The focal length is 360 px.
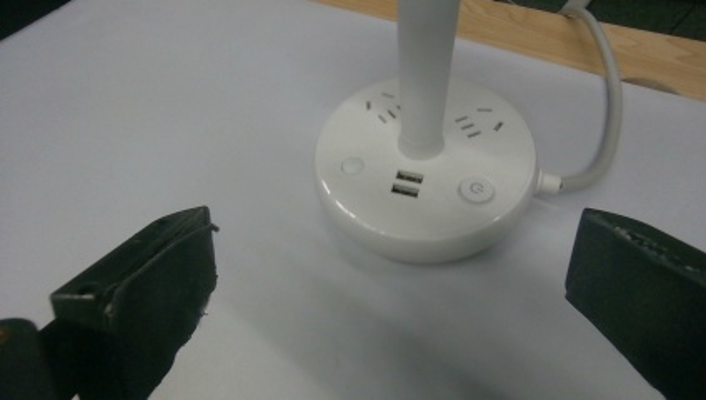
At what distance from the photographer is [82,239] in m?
0.218

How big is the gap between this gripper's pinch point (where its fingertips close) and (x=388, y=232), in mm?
55

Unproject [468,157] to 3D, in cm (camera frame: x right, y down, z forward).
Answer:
(5.9, -2.2, 18.1)

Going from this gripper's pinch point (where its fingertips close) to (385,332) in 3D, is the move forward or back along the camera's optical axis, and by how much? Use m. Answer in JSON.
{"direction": "forward", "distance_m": 0.057}

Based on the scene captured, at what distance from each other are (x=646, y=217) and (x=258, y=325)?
20.6cm

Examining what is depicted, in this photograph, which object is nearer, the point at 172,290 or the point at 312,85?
the point at 172,290

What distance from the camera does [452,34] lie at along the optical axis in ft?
0.445

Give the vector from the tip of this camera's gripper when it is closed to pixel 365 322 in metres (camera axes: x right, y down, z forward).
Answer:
(-0.002, 0.050, 0.061)

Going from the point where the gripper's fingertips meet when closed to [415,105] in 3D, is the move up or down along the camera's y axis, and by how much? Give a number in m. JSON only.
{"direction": "up", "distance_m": 0.051}

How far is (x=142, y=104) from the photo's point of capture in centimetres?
28.4

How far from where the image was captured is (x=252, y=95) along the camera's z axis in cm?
27.5

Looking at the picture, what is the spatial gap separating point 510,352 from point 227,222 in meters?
0.163

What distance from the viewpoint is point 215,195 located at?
226 millimetres

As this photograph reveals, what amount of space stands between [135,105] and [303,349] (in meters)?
0.237

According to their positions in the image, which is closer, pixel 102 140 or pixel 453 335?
pixel 453 335

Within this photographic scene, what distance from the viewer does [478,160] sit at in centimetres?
17.9

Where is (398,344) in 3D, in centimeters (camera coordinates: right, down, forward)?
(2.2, 6.6, 16.6)

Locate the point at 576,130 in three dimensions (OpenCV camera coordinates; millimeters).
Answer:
(140, -44, 223)

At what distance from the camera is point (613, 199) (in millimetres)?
195

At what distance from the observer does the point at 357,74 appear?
0.904ft

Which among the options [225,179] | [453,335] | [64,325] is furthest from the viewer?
[225,179]

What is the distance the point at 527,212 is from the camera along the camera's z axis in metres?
0.196

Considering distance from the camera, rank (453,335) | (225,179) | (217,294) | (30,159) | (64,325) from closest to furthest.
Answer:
(64,325), (453,335), (217,294), (225,179), (30,159)

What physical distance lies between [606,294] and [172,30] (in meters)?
0.390

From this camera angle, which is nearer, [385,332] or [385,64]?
[385,332]

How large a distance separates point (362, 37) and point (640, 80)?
215 mm

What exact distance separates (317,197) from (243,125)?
0.087 metres
